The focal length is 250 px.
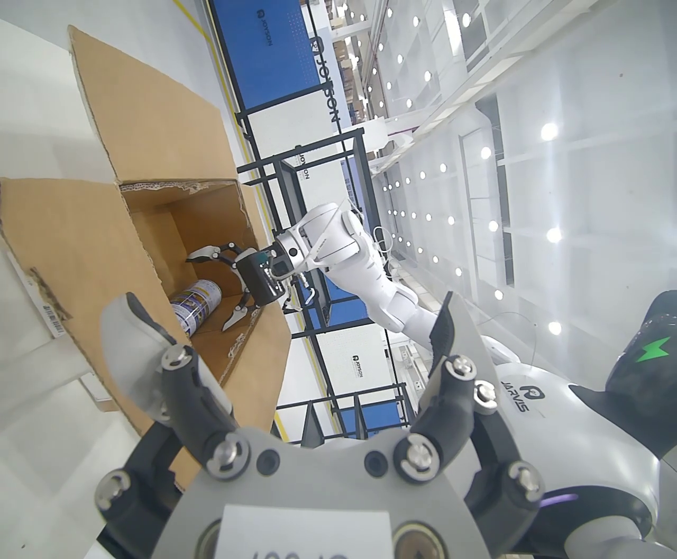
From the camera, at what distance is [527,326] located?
4396 mm

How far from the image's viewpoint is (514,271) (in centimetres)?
450.0

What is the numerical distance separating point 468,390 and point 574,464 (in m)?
0.417

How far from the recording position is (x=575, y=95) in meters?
2.979

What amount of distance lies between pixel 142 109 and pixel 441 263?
259.87 inches

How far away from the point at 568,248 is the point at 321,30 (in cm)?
442.3

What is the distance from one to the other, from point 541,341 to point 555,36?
457.6 centimetres

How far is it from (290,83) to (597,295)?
195.15 inches

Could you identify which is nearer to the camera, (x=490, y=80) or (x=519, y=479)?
(x=519, y=479)

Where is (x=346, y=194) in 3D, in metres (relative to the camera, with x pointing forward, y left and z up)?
(3.113, -0.279, 1.109)

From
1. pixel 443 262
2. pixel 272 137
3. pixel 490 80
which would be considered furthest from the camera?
pixel 443 262

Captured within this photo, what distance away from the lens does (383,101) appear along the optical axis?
216.60 inches

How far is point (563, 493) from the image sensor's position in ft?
0.946

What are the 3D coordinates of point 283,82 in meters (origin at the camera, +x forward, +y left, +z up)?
(2.747, 0.450, 2.251)

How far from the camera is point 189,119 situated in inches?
12.72

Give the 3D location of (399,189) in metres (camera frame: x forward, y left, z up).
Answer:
(6.439, -1.948, 2.414)

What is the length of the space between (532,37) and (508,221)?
2630 millimetres

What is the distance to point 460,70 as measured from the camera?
12.773 ft

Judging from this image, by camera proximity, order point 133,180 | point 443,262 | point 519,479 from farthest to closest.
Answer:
point 443,262 > point 133,180 > point 519,479

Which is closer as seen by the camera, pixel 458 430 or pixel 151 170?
pixel 458 430

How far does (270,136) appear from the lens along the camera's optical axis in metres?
2.942

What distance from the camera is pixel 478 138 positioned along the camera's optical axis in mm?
4363

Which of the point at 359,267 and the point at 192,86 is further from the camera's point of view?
the point at 192,86
